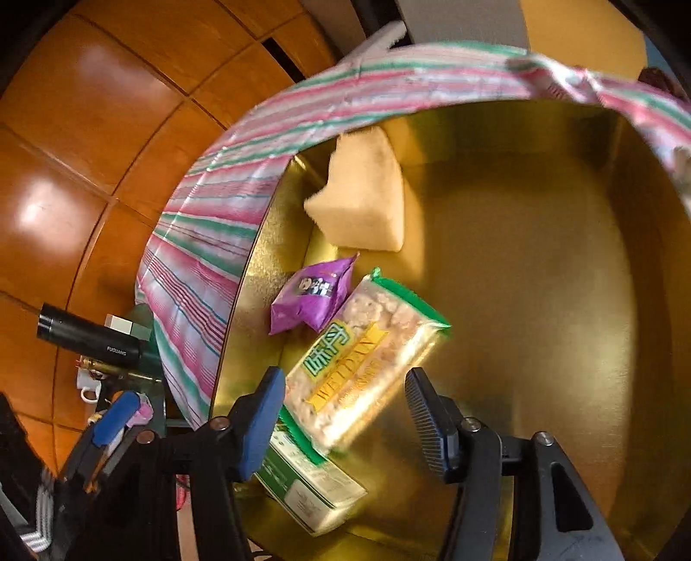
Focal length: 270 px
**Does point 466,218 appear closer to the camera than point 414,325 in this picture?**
nope

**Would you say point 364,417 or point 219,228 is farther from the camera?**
point 219,228

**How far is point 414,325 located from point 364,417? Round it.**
5 cm

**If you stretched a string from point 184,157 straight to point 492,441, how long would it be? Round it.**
89 cm

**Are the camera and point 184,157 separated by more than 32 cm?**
yep

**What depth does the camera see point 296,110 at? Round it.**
36 cm

